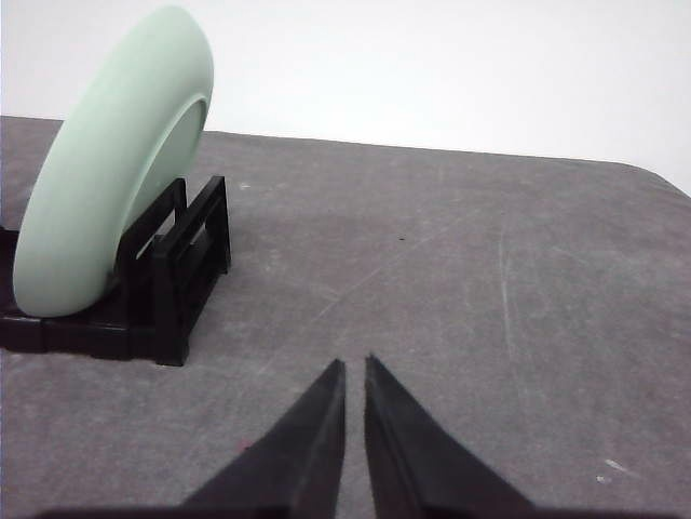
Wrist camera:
> Determine whether the surface at x=242, y=443 or the surface at x=202, y=276 is closer to the camera.
It looks like the surface at x=242, y=443 is nearer.
> Check: the green plate @ x=113, y=174 nearer than 9.1 cm to camera?
no
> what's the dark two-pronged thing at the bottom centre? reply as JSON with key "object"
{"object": "gripper fingers"}
> Please tell me the depth of the surface at x=225, y=436 as seen from the camera.
Approximately 25.6 cm.
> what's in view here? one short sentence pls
A pale green plate in a black rack on a dark grey surface, with dark gripper fingers at the bottom edge.
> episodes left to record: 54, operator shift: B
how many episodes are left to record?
There are 54 episodes left to record.
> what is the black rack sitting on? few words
a dark grey tabletop
> What's the camera's distance to the surface at x=271, y=441?
It's 8.4 cm away.
